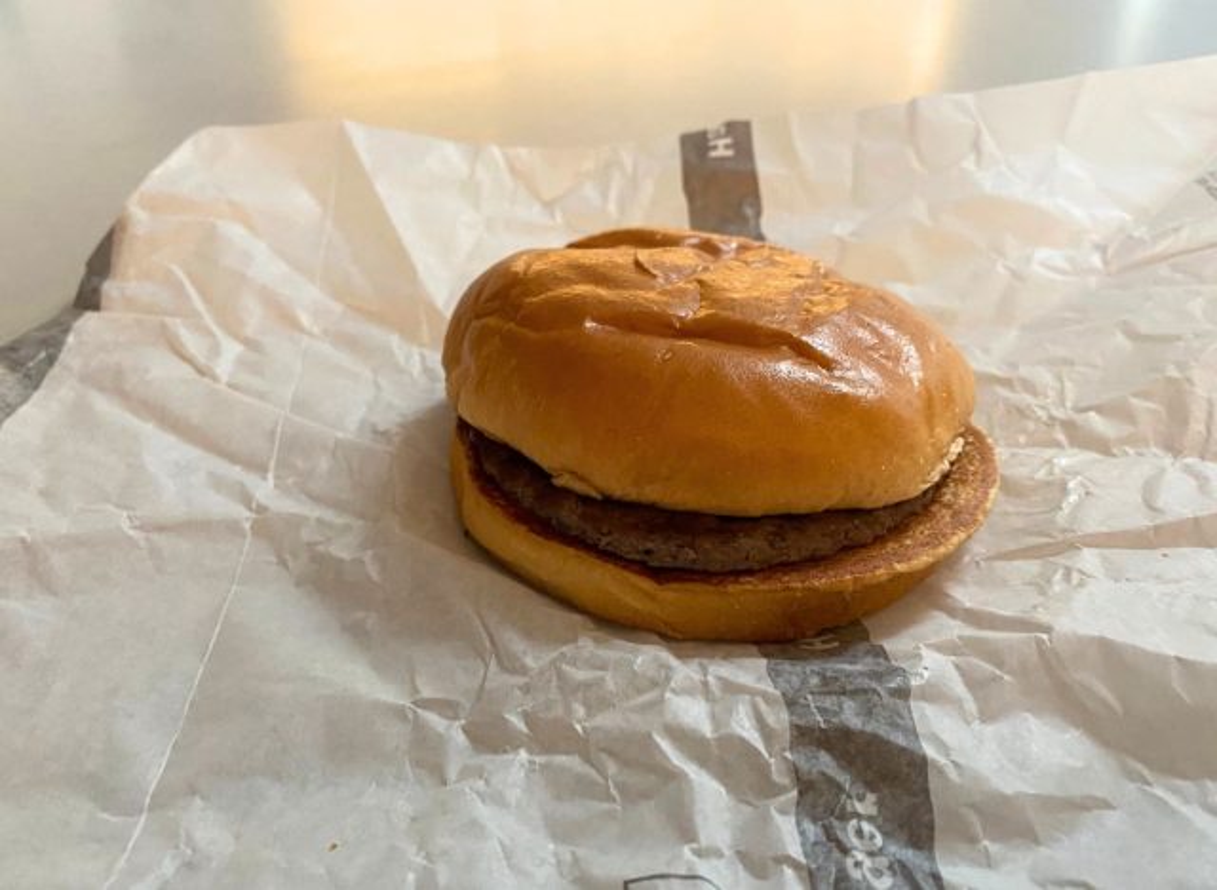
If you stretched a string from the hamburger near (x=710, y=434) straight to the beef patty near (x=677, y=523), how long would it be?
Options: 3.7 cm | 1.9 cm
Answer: 1.9 cm
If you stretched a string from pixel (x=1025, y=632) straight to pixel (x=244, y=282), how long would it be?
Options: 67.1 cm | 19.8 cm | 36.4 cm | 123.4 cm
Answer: 19.8 cm
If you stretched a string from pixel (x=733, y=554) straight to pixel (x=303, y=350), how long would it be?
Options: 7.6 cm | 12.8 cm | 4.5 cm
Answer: 12.8 cm
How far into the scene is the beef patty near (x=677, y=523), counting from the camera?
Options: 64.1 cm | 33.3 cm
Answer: 33.3 cm
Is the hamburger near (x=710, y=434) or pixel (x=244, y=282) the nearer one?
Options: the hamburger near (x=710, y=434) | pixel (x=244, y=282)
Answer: the hamburger near (x=710, y=434)
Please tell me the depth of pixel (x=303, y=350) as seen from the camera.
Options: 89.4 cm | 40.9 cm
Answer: 40.9 cm
